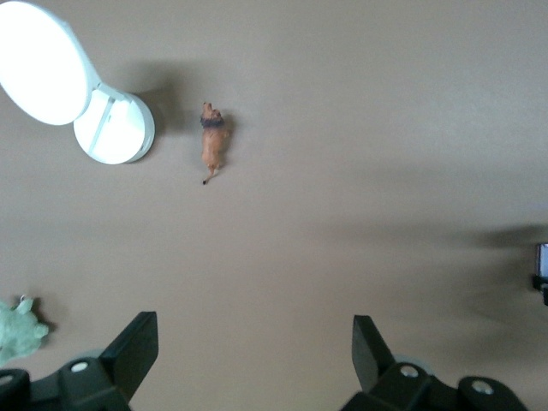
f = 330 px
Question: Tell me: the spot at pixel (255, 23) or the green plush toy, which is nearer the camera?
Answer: the spot at pixel (255, 23)

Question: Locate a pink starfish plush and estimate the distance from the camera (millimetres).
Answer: I can't see the pink starfish plush here.

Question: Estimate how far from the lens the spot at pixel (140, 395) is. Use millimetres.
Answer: 654 millimetres

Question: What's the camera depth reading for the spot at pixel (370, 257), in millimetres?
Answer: 567 millimetres

